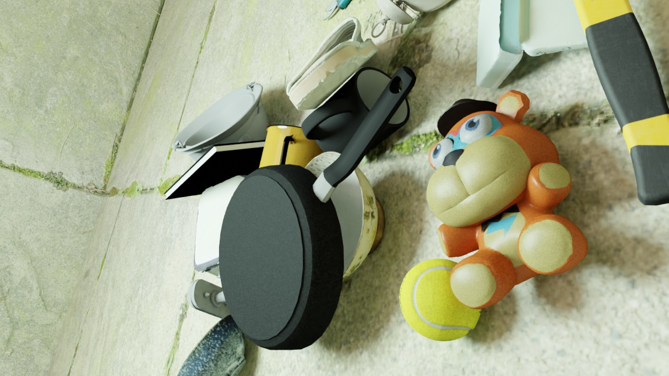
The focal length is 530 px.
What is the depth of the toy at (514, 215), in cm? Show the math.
Edges: (456, 101), (508, 292)
Physical size ≈ 15.2 cm
Size in pixels = √((508 − 456)² + (292 − 101)²) = 198 px
Depth = focal length × physical size ÷ size in pixels = 530 × 15.2 ÷ 198 = 40.7 cm
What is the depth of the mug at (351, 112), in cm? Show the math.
Edges: (317, 144), (391, 78)
Physical size ≈ 11.2 cm
Size in pixels = √((391 − 317)² + (144 − 78)²) = 99 px
Depth = focal length × physical size ÷ size in pixels = 530 × 11.2 ÷ 99 = 60.0 cm
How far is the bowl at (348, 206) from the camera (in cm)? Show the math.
Edges: (320, 153), (360, 266)
Physical size ≈ 13.1 cm
Size in pixels = √((360 − 320)² + (266 − 153)²) = 120 px
Depth = focal length × physical size ÷ size in pixels = 530 × 13.1 ÷ 120 = 57.9 cm
